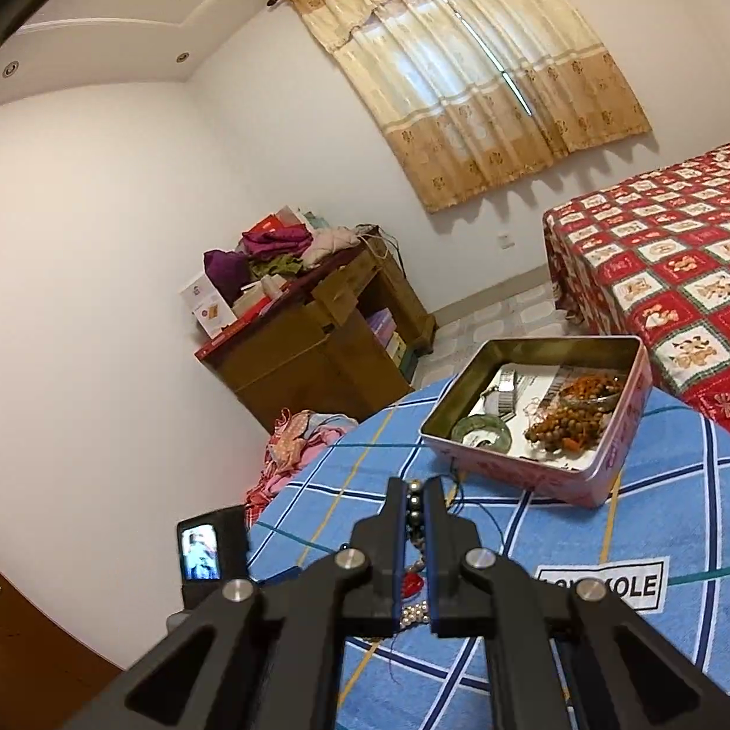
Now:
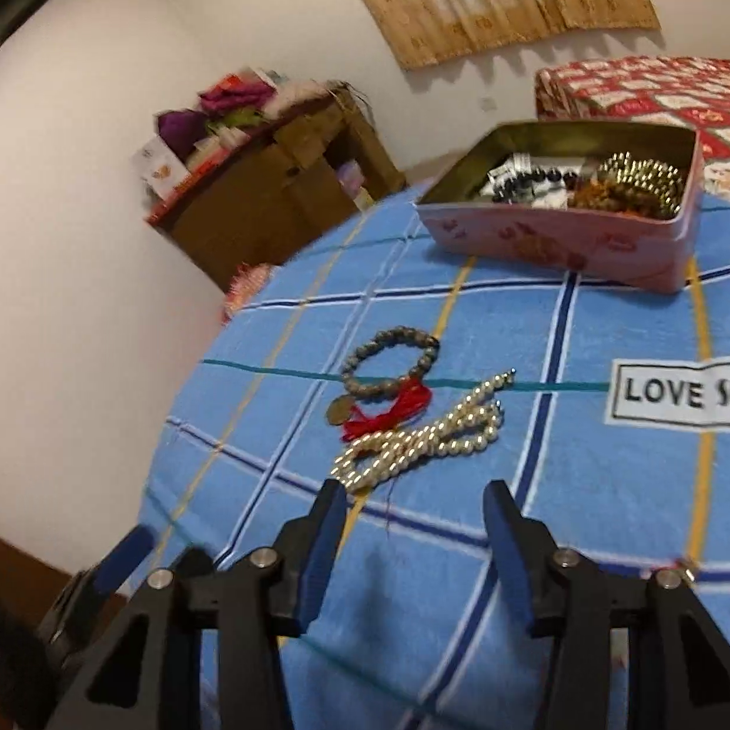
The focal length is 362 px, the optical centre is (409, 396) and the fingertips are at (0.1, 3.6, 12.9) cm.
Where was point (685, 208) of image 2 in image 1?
[601, 448]
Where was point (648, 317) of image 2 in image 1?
[572, 531]
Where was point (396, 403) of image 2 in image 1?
[401, 586]
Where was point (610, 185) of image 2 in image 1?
[561, 416]
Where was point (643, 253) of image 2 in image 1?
[569, 487]
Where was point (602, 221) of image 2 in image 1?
[540, 469]
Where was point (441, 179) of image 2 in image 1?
[443, 399]
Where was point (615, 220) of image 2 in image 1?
[547, 469]
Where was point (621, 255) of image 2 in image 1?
[556, 487]
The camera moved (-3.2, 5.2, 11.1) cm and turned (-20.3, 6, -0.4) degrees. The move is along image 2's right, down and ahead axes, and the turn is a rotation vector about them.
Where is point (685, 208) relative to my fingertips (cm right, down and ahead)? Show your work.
Match in image 1: (601, 448)
Lens distortion: too large to triangulate
Estimated depth ≈ 12.2 cm
Right of the camera ≈ 13.9 cm
Down from the camera ≈ -9.5 cm
From the fingertips = (right, down, depth) - fingertips = (13.9, -9.5, 12.2) - (0.1, 3.6, 12.9) = (13.8, -13.1, -0.7) cm
Would the fingertips close on that exact spot? no
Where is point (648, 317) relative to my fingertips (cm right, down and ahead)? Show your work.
Match in image 1: (572, 531)
Lens distortion: too large to triangulate
Estimated depth ≈ 15.5 cm
Right of the camera ≈ 12.5 cm
Down from the camera ≈ -4.1 cm
From the fingertips = (right, down, depth) - fingertips = (12.5, -4.1, 15.5) - (0.1, 3.6, 12.9) = (12.4, -7.7, 2.6) cm
Would the fingertips close on that exact spot? no
